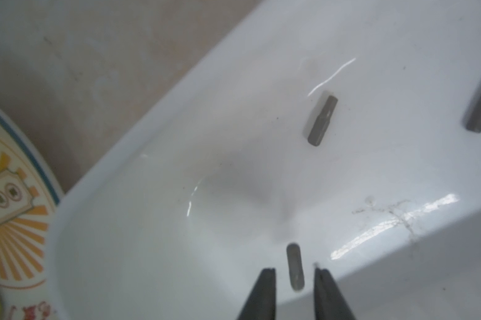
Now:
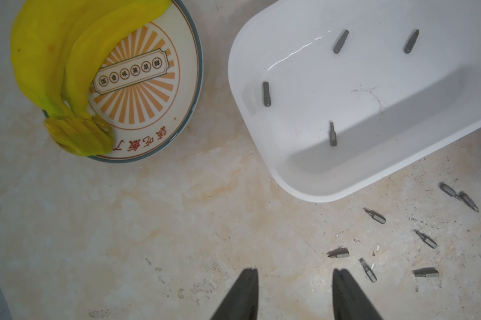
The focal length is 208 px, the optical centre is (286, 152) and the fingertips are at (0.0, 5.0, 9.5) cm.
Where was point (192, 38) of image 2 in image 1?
[32, 163]
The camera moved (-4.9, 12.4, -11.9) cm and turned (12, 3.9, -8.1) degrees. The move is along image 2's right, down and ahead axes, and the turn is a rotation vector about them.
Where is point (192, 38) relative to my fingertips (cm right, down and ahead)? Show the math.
In image 1: (32, 163)
Lens distortion: small
Corrected for the turn = (32, 163) rotated by (-12, -3.9, 8.1) degrees = (-13, 169)
Parallax in x = -13 − 192 = -205 px
Pixels from centre = -13 − 286 = -299 px
Depth = (focal length × move right − pixels from centre × move ahead) ÷ parallax = (208 × (-4.9) − (-299) × (-11.9)) ÷ (-205) = (-1019.2 − 3558.1) ÷ (-205) = -4577.3 ÷ (-205) = 22.3 cm
Right of the camera ≈ -10.1 cm
Down from the camera ≈ -11.6 cm
Offset = (right, down, depth) − fingertips = (-10.1, -11.6, 22.3) − (0.0, 5.0, 9.5) = (-10.1, -16.6, 12.8) cm
Between the fingers? no
